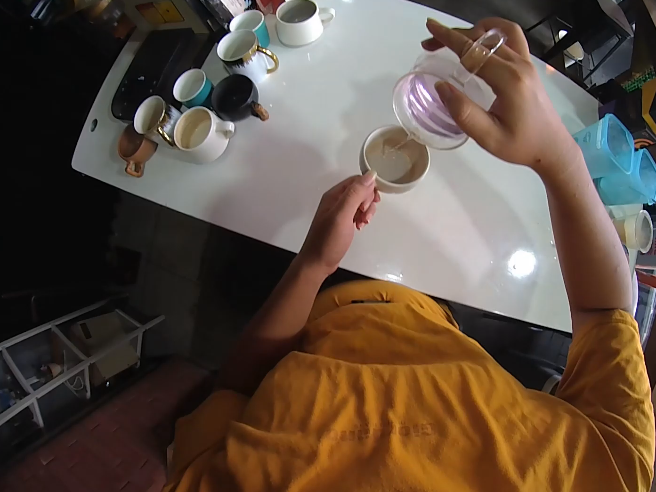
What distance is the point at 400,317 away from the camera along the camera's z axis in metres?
0.342

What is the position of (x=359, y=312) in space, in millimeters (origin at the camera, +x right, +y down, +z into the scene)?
(38, 84, 358)

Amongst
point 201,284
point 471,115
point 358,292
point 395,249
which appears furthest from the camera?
point 201,284

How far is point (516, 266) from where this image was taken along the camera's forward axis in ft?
1.474

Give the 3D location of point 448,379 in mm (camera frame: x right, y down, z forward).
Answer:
(104, 120, 222)

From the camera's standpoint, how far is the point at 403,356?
288 mm

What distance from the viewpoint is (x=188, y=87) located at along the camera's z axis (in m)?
0.434

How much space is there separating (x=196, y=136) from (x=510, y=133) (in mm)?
505

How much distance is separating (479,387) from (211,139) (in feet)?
1.605

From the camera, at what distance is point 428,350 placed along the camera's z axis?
11.54 inches

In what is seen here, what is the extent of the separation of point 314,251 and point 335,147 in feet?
0.815

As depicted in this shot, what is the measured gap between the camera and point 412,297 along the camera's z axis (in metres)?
0.428

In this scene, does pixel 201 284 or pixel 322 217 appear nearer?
pixel 322 217

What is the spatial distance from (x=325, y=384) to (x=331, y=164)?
35.9cm

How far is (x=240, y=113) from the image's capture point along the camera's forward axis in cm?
47.0

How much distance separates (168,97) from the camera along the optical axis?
1.450ft

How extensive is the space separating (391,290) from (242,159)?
0.337m

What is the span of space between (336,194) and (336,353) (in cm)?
17.2

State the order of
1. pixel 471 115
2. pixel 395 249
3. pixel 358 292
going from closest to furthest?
pixel 471 115
pixel 358 292
pixel 395 249

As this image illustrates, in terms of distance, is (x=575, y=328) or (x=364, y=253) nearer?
(x=575, y=328)

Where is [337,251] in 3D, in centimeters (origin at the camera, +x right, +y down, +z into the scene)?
(1.0, 0.6, 30.5)

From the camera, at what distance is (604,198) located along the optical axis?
0.419m

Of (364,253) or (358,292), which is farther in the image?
(364,253)
